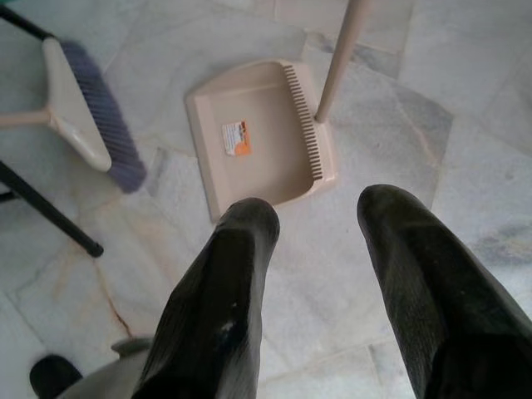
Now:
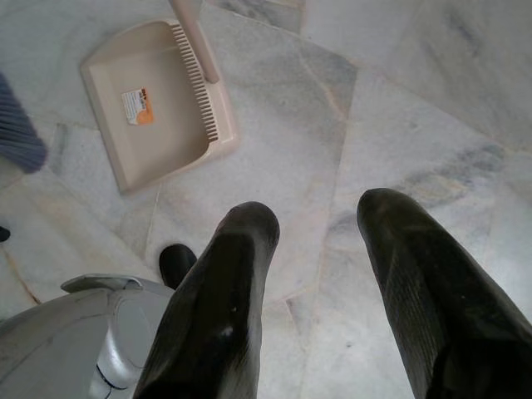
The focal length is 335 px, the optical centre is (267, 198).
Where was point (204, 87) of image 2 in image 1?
[312, 126]
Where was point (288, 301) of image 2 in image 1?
[370, 347]
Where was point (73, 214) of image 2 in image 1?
[164, 236]
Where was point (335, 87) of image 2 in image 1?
[430, 133]
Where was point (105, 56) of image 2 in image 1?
[212, 89]
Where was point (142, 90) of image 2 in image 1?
[242, 123]
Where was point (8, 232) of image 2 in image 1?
[102, 248]
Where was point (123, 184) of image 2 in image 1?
[215, 212]
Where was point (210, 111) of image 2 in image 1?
[317, 150]
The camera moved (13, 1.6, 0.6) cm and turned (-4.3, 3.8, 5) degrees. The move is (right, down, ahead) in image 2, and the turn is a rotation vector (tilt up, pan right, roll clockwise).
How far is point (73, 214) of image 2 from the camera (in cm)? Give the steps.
Same point in image 1: (164, 236)
Lens distortion: small
Without the rotation = (164, 236) rotated by (4.3, -3.8, -5) degrees = (143, 221)
Parallax in x = 143 − 73 = 70 px
Pixels from centre = 143 − 267 = -124 px
Depth = (focal length × move right − pixels from centre × move ahead) / parallax = (335 × 13 − (-124) × 0.6) / 70 = (4355 − (-74.4)) / 70 = 4429.4 / 70 = 63.3 cm
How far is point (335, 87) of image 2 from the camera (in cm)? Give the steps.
Same point in image 1: (430, 133)
Lens distortion: small
Without the rotation = (430, 133) rotated by (4.3, -3.8, -5) degrees = (399, 96)
Parallax in x = 399 − 335 = 64 px
Pixels from centre = 399 − 267 = 132 px
Depth = (focal length × move right − pixels from centre × move ahead) / parallax = (335 × 13 − 132 × 0.6) / 64 = (4355 − 79.2) / 64 = 4275.8 / 64 = 66.8 cm
